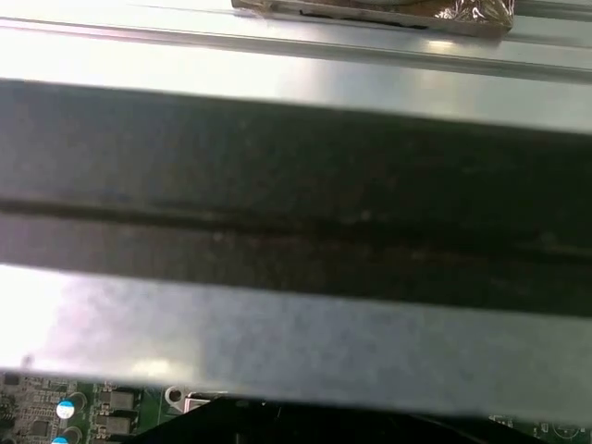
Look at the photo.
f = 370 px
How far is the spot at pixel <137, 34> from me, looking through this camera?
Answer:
211mm.
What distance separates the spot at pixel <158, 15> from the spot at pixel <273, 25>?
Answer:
67mm.
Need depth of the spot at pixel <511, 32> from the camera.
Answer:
214mm.
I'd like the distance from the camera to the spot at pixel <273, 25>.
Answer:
212mm.
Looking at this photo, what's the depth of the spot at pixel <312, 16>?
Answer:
212mm.
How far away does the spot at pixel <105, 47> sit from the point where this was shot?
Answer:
210mm.
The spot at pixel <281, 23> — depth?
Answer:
212mm.
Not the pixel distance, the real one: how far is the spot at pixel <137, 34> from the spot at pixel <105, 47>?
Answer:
20mm.
